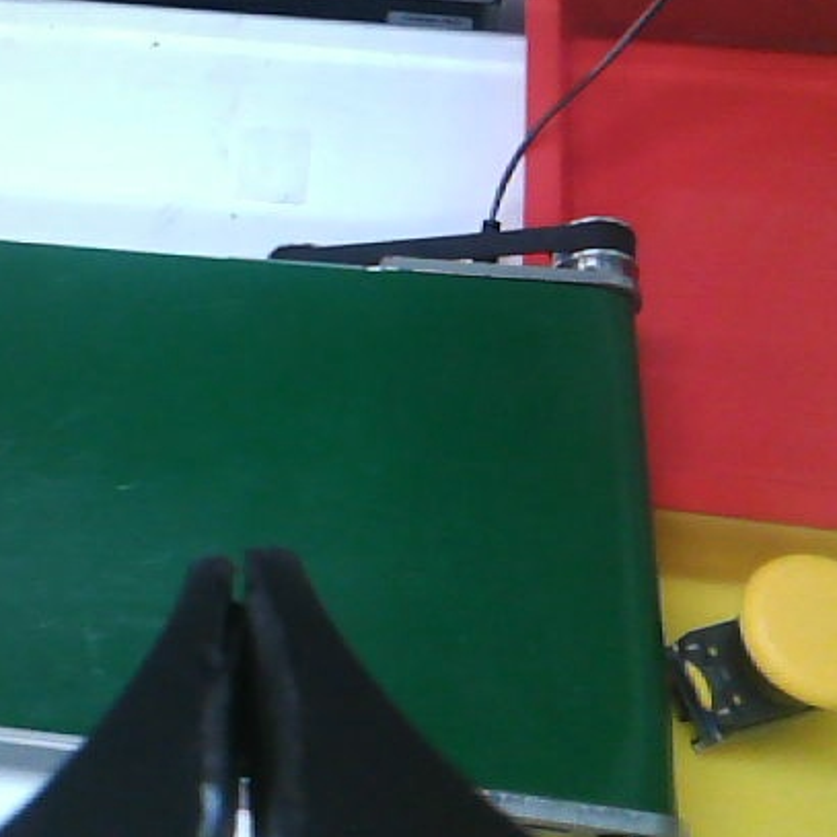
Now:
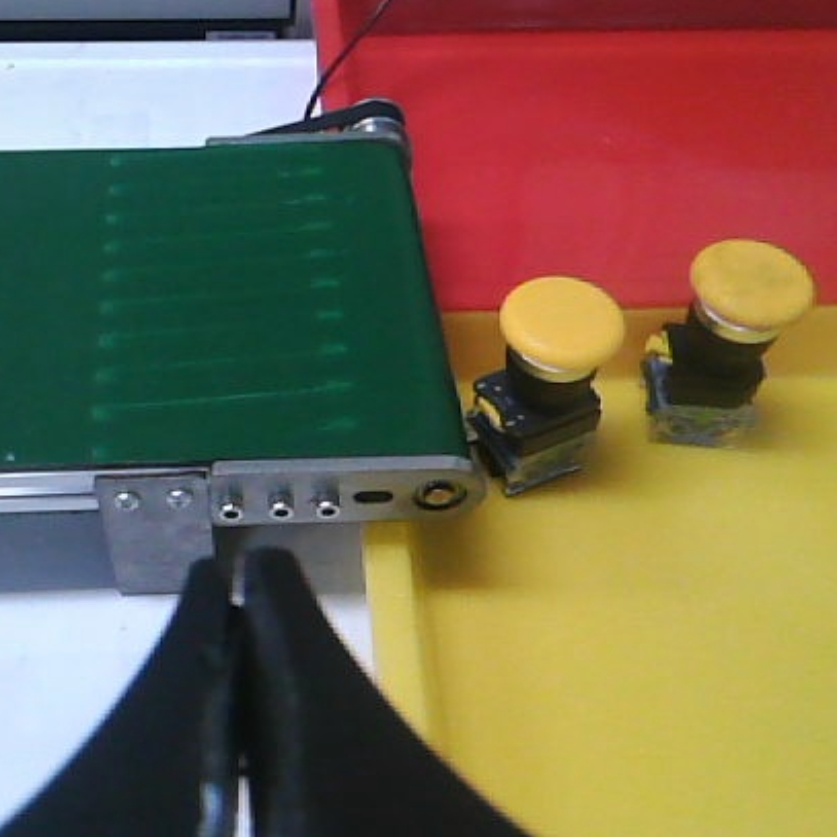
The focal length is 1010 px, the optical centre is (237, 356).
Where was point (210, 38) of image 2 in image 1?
[393, 20]
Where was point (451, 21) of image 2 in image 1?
[699, 30]
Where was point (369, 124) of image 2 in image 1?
[590, 257]
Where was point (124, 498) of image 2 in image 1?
hidden
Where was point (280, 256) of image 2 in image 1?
[462, 459]
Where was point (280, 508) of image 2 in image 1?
hidden
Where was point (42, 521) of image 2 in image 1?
hidden
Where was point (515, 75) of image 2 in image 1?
[771, 114]
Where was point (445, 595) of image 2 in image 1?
out of view
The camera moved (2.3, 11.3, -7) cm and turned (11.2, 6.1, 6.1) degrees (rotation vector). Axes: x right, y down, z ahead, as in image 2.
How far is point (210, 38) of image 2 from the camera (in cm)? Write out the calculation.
Match in image 1: (393, 20)
Lens distortion: small
Without the rotation = (393, 20) rotated by (-11.2, -6.1, -6.1) degrees = (255, 222)
Disparity in y = 222 - 38 = 184 px
Pixels from centre = 222 - 356 = -134 px
Depth = (focal length * move down - pixels from centre * move ahead) / disparity = (1010 * 11.3 - (-134) * (-7)) / 184 = (11413 - 938) / 184 = 10475 / 184 = 56.9 cm
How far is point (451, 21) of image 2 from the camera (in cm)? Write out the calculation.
Match in image 1: (699, 30)
Lens distortion: small
Without the rotation = (699, 30) rotated by (-11.2, -6.1, -6.1) degrees = (534, 208)
Disparity in y = 208 - 21 = 187 px
Pixels from centre = 208 - 356 = -148 px
Depth = (focal length * move down - pixels from centre * move ahead) / disparity = (1010 * 11.3 - (-148) * (-7)) / 187 = (11413 - 1036) / 187 = 10377 / 187 = 55.5 cm
